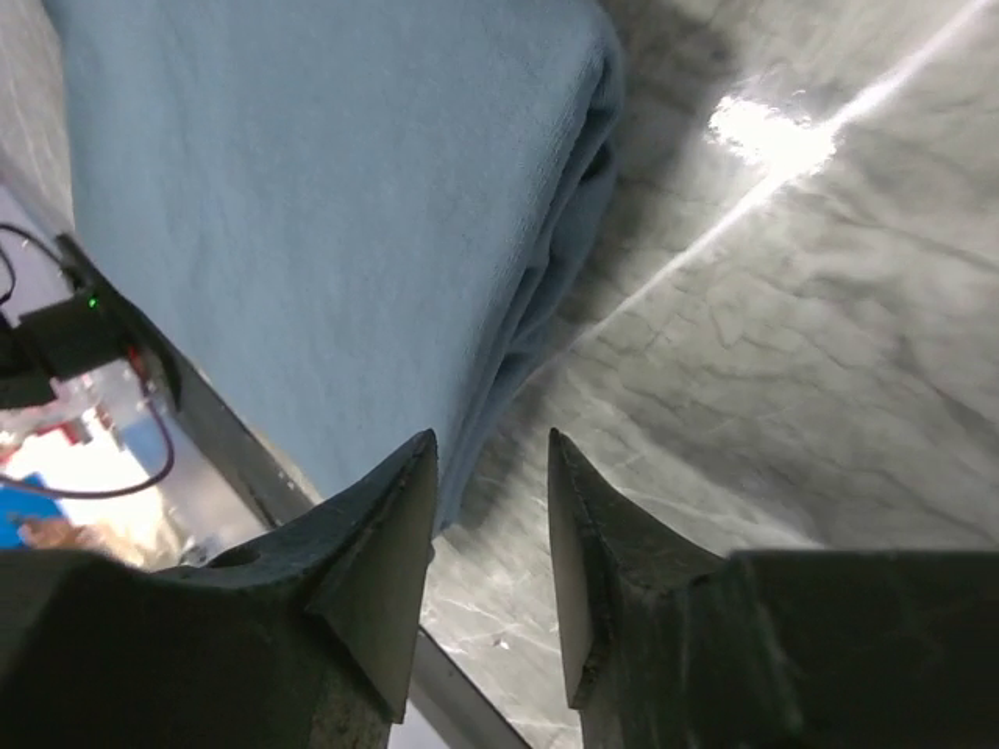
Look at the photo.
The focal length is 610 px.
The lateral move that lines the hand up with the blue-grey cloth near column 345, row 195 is 4.1 cm left.
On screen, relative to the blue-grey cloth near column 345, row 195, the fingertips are lower.
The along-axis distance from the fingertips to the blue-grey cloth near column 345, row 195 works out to 6.3 cm.
